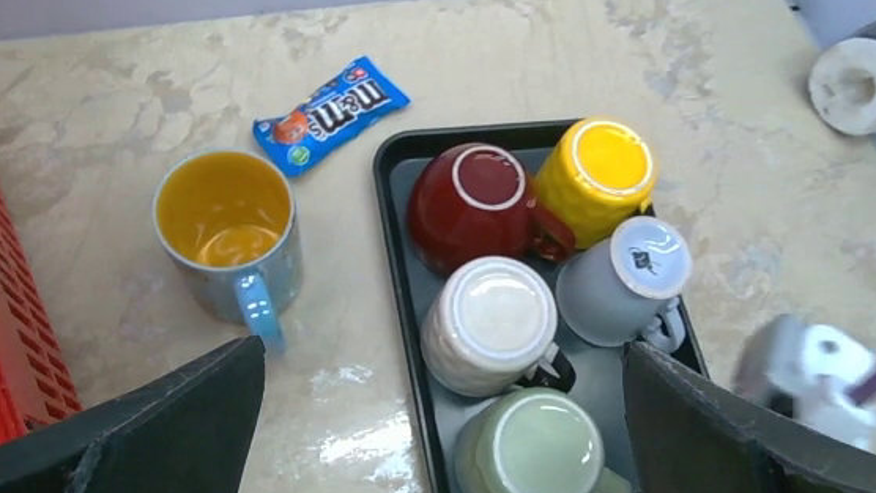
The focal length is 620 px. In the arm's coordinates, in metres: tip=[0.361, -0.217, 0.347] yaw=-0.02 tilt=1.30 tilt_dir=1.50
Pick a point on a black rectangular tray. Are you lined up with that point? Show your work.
Black rectangular tray: pixel (393, 210)
Where the gripper would land if lowered straight down: (373, 483)
Offset right in the image ≈ 0.002 m
Offset up in the image ≈ 0.216 m
Image right, in the arm's axes = (cos(yaw), sin(yaw)) = (cos(-0.02), sin(-0.02)) = (1.000, -0.020)
Image up, in the arm's axes = (-sin(yaw), cos(yaw)) = (0.020, 1.000)
Move = offset right × image right + offset up × image up = 0.002 × (1.000, -0.020) + 0.216 × (0.020, 1.000) = (0.006, 0.216) m
Goal = tip + move = (0.361, -0.217) + (0.006, 0.216) = (0.367, -0.001) m
Distance to move = √(0.006² + 0.216²) = 0.216 m
Lined up (within 0.02 m)? 0.216 ≥ 0.02, so no
